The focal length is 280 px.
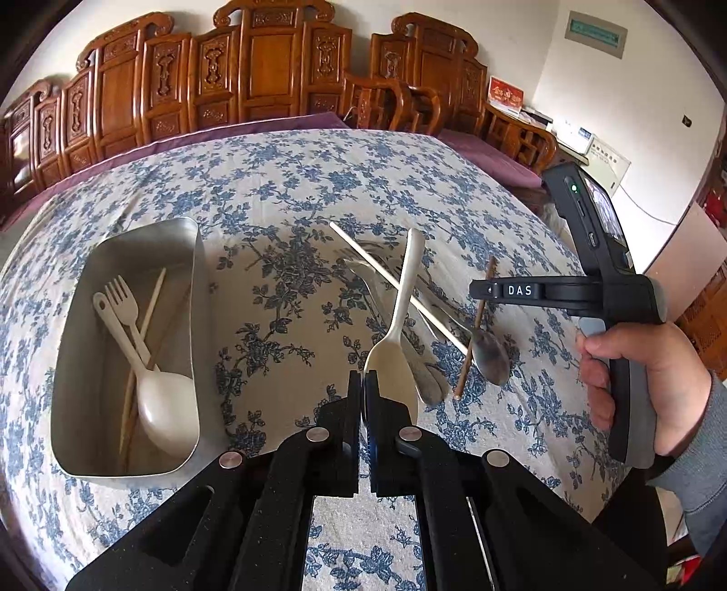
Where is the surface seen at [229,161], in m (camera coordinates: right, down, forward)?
(-0.230, -0.254, 0.392)

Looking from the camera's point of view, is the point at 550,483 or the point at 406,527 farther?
the point at 550,483

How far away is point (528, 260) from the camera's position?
335 mm

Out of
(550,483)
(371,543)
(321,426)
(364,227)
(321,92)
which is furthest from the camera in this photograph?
(321,92)

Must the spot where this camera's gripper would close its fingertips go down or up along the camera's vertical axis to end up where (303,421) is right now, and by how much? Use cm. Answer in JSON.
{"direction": "down", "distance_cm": 3.9}

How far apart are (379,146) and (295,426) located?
54.6 cm

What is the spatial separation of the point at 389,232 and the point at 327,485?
28.6cm

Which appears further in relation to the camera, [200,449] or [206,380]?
[206,380]

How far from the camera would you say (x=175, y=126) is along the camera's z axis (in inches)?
30.65

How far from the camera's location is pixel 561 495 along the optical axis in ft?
0.485

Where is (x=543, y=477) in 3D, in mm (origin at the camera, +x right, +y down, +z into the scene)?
(145, 135, 159)

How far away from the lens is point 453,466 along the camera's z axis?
62 millimetres

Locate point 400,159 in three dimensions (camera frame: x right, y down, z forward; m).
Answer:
(0.071, -0.285, 0.475)

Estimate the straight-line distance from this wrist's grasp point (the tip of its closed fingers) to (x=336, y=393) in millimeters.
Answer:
65

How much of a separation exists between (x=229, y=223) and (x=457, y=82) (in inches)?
58.73

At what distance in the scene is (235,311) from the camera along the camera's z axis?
215 mm

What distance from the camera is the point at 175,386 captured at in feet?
0.473

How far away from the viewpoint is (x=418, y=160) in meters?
0.492

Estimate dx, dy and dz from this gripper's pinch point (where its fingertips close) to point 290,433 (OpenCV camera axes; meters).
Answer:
(-0.047, 0.046, 0.034)

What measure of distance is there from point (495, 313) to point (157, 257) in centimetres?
33.9

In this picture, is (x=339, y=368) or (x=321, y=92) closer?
(x=339, y=368)

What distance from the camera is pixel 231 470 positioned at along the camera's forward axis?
0.060 m

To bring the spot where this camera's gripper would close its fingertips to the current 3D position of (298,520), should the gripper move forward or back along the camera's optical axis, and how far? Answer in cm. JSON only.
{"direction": "back", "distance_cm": 8.4}

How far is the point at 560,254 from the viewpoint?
37.4 centimetres

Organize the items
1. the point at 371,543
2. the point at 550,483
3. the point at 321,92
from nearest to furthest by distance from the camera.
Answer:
the point at 371,543, the point at 550,483, the point at 321,92

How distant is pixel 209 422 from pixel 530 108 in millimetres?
2068

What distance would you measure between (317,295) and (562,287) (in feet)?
0.619
